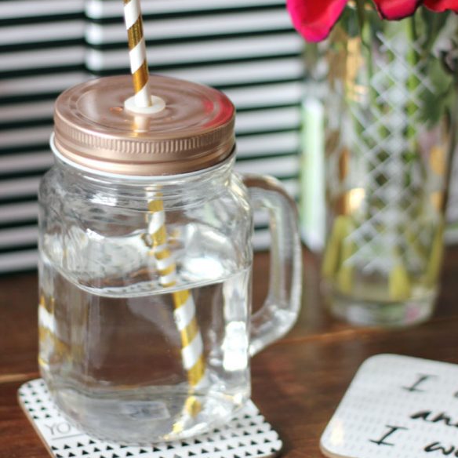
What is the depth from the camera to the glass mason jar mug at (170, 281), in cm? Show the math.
Opposite edges: (152, 74), (152, 444)
Actual span across the line of sight ≈ 15.3 cm
Span in the image = 444 - 74 = 370 px
Focal length ≈ 1980 px
Distance = focal length · actual span / span in the image = 1980 · 15.3 / 370 = 81.9 cm
